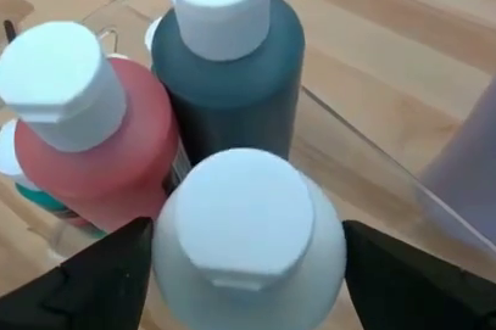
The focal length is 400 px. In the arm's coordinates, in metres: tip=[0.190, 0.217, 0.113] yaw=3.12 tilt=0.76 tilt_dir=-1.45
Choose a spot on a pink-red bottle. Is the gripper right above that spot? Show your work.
Pink-red bottle: at (96, 139)
Spot straight below the gripper: (247, 235)
Offset right in the image ≈ -0.040 m
Offset up in the image ≈ 0.023 m
Image right, in the arm's axes = (cos(yaw), sin(yaw)) = (cos(3.12), sin(3.12)) = (-1.000, 0.022)
Image up, in the arm's axes = (-sin(yaw), cos(yaw)) = (-0.022, -1.000)
Move = offset right · image right + offset up · image up = -0.040 · (-1.000, 0.022) + 0.023 · (-0.022, -1.000) = (0.039, -0.024) m
Target = tip + move = (0.190, 0.217) + (0.039, -0.024) = (0.229, 0.193) m
Length of the move = √(0.039² + (-0.024)²) = 0.046 m
Lined up (within 0.02 m)? 0.046 ≥ 0.02, so no
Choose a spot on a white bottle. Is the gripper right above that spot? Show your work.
White bottle: at (249, 240)
Spot straight below the gripper: (247, 235)
Offset right in the image ≈ 0.001 m
Offset up in the image ≈ -0.008 m
Image right, in the arm's axes = (cos(yaw), sin(yaw)) = (cos(3.12), sin(3.12)) = (-1.000, 0.022)
Image up, in the arm's axes = (-sin(yaw), cos(yaw)) = (-0.022, -1.000)
Move = offset right · image right + offset up · image up = 0.001 · (-1.000, 0.022) + (-0.008) · (-0.022, -1.000) = (-0.001, 0.008) m
Target = tip + move = (0.190, 0.217) + (-0.001, 0.008) = (0.189, 0.225) m
Length of the move = √((-0.001)² + 0.008²) = 0.008 m
Lined up (within 0.02 m)? 0.008 < 0.02, so yes
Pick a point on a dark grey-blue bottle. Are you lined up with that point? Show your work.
Dark grey-blue bottle: at (227, 50)
Spot straight below the gripper: (247, 235)
Offset right in the image ≈ -0.003 m
Offset up in the image ≈ 0.051 m
Image right, in the arm's axes = (cos(yaw), sin(yaw)) = (cos(3.12), sin(3.12)) = (-1.000, 0.022)
Image up, in the arm's axes = (-sin(yaw), cos(yaw)) = (-0.022, -1.000)
Move = offset right · image right + offset up · image up = -0.003 · (-1.000, 0.022) + 0.051 · (-0.022, -1.000) = (0.002, -0.051) m
Target = tip + move = (0.190, 0.217) + (0.002, -0.051) = (0.192, 0.166) m
Length of the move = √(0.002² + (-0.051)²) = 0.051 m
Lined up (within 0.02 m)? 0.051 ≥ 0.02, so no
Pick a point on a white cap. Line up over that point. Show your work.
White cap: at (59, 87)
Spot straight below the gripper: (247, 235)
Offset right in the image ≈ -0.042 m
Offset up in the image ≈ 0.028 m
Image right, in the arm's axes = (cos(yaw), sin(yaw)) = (cos(3.12), sin(3.12)) = (-1.000, 0.022)
Image up, in the arm's axes = (-sin(yaw), cos(yaw)) = (-0.022, -1.000)
Move = offset right · image right + offset up · image up = -0.042 · (-1.000, 0.022) + 0.028 · (-0.022, -1.000) = (0.041, -0.029) m
Target = tip + move = (0.190, 0.217) + (0.041, -0.029) = (0.231, 0.188) m
Length of the move = √(0.041² + (-0.029)²) = 0.050 m
Lined up already (within 0.02 m)? 0.050 ≥ 0.02, so no
